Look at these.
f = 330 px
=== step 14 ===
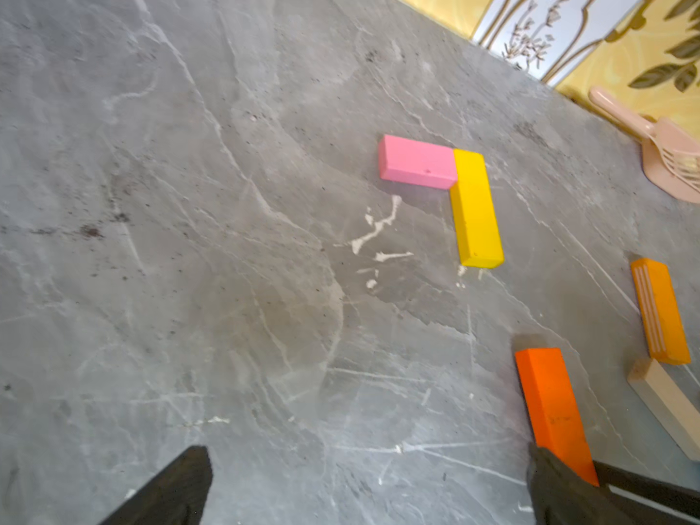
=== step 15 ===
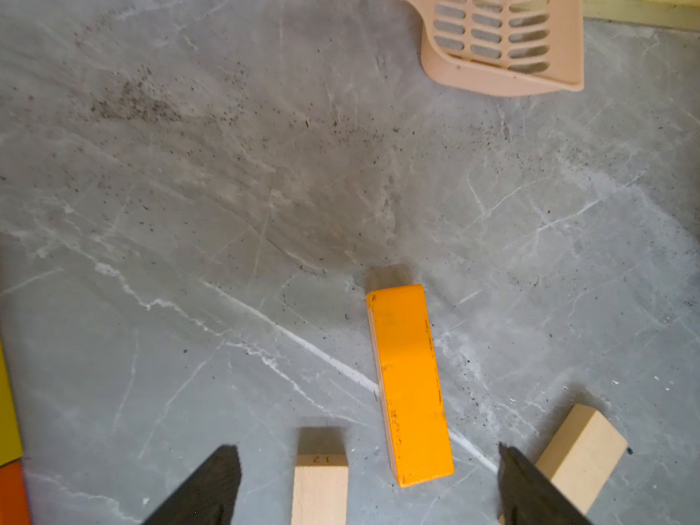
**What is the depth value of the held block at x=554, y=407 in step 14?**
The camera is 20.9 centimeters from the held block at x=554, y=407 in step 14.

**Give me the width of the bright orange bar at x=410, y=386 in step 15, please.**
Roughly 3.0 centimeters.

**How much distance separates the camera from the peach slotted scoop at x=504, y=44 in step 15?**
I'd estimate 19.7 centimeters.

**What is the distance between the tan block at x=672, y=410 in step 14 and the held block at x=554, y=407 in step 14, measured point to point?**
That's roughly 12.5 centimeters.

